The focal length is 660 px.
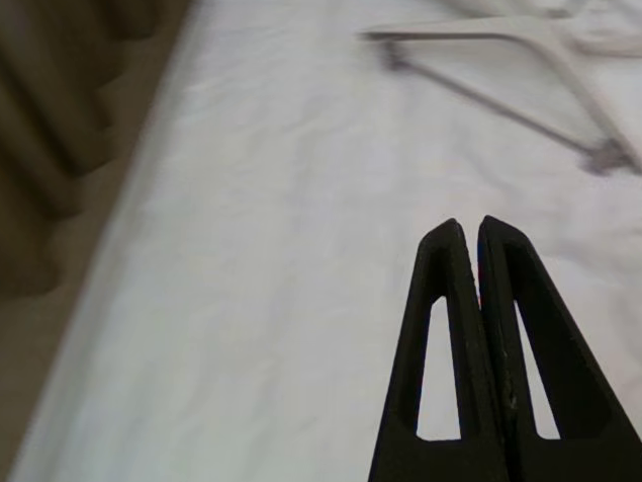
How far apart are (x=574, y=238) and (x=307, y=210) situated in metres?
0.320

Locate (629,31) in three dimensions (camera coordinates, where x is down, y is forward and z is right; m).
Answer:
(-0.284, 0.845, 0.416)

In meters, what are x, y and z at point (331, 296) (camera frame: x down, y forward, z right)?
(0.061, 0.732, 0.013)

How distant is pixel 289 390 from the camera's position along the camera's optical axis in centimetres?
67.2

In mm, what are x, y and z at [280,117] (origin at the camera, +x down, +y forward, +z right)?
(-163, 894, -51)

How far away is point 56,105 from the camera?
1518 mm

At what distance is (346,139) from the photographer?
2.829ft

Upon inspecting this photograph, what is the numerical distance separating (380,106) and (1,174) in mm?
888

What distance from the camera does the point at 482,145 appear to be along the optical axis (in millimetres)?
833

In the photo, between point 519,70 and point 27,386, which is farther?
point 27,386

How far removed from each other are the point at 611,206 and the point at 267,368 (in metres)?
0.445

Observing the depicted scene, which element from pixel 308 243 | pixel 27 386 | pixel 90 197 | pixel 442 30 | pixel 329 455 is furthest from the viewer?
pixel 90 197

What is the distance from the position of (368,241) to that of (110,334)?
0.979 ft

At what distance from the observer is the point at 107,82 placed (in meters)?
1.851

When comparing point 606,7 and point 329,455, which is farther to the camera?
point 606,7

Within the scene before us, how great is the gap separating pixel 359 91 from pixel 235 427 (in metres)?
0.485

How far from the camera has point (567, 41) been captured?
0.868m

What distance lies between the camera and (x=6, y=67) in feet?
4.636

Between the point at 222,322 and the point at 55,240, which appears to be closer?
the point at 222,322

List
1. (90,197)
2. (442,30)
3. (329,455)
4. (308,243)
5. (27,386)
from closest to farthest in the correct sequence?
1. (329,455)
2. (308,243)
3. (442,30)
4. (27,386)
5. (90,197)

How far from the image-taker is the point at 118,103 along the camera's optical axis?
187.7 centimetres

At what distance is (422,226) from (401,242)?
1.19 inches

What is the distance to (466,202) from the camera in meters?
0.786
